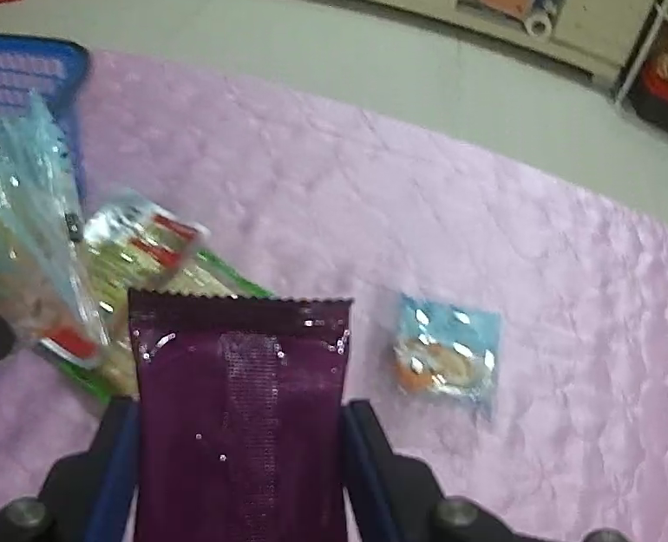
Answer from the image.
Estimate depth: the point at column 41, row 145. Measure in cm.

12.9

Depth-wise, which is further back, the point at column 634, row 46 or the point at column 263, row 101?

point at column 634, row 46

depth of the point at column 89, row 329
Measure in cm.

13.0

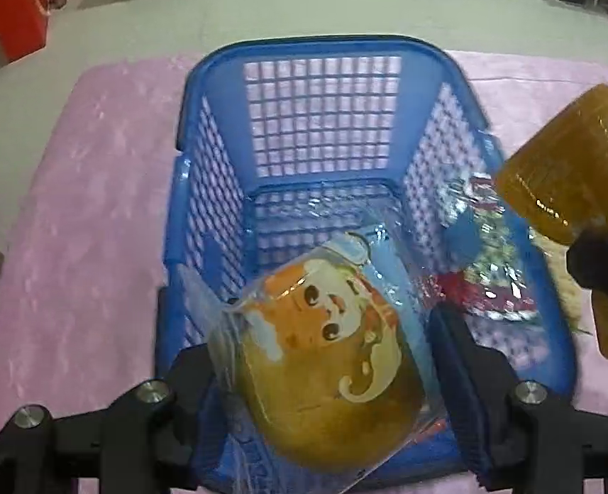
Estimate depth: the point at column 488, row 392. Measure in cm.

7.9

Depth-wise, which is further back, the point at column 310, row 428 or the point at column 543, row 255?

point at column 543, row 255

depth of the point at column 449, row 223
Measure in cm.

27.6

